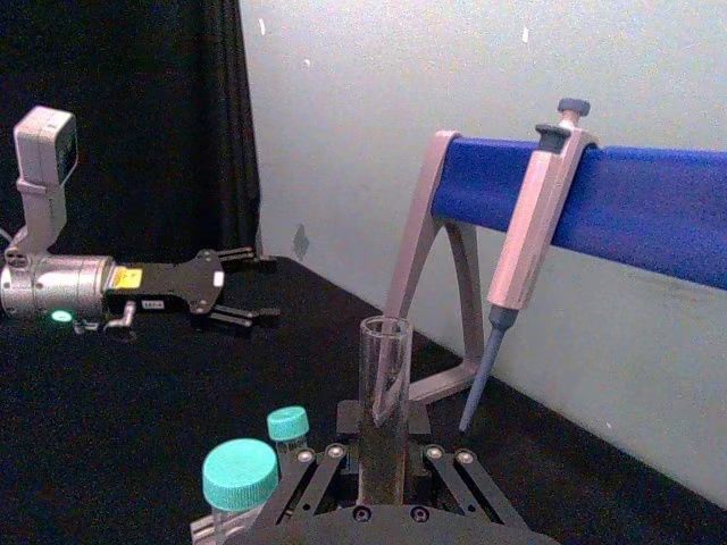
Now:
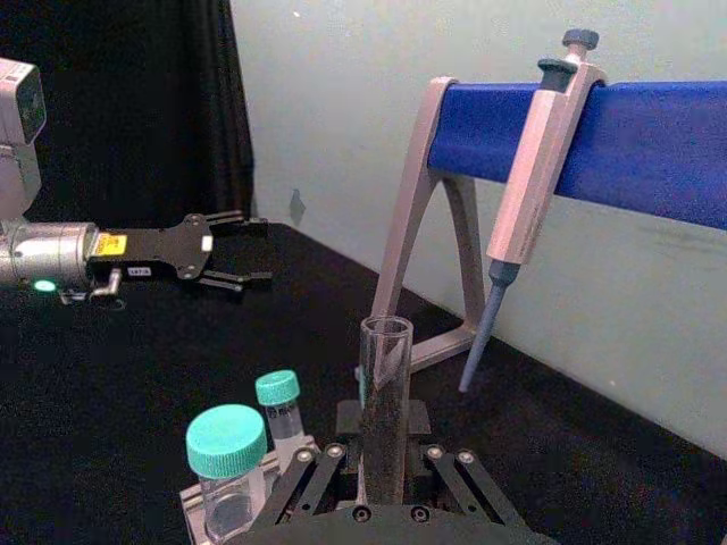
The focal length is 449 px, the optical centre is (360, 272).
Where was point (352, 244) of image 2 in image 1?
[355, 281]
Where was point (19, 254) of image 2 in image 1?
[40, 286]
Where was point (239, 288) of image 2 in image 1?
[248, 324]
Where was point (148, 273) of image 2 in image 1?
[161, 306]
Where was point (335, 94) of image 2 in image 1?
[343, 138]
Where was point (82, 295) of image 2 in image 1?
[94, 325]
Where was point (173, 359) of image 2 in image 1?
[179, 391]
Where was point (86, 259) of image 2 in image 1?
[103, 291]
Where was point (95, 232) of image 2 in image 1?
[112, 265]
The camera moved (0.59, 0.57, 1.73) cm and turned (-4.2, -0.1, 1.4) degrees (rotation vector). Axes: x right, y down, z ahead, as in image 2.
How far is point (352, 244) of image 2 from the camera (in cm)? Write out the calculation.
Same point in image 1: (355, 281)
Lens distortion: small
Without the rotation = (355, 281) rotated by (4.2, 0.1, -1.4) degrees = (356, 248)
Parallax in x = 356 - 352 = 4 px, too small to triangulate
Estimated depth ~ 72.7 cm
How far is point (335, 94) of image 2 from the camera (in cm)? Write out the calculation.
Same point in image 1: (343, 138)
Lens distortion: small
Without the rotation = (343, 138) rotated by (4.2, 0.1, -1.4) degrees = (340, 102)
Parallax in y = 102 - 94 = 8 px, too small to triangulate
Estimated depth ~ 67.0 cm
